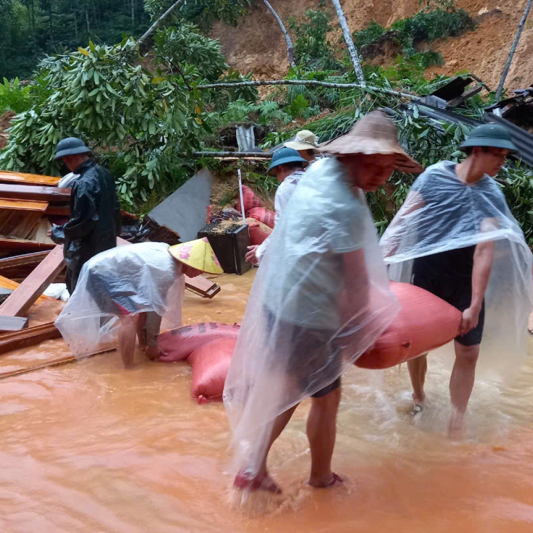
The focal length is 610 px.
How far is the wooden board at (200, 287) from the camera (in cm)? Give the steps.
Edges: (186, 278), (217, 294)
Actual size ≈ 31.3 cm
Apparent size = sqrt((217 - 186)^2 + (294 - 278)^2) = 35 px
Distance from the camera = focal length * actual size / apparent size = 610 * 31.3 / 35 = 545.5 cm
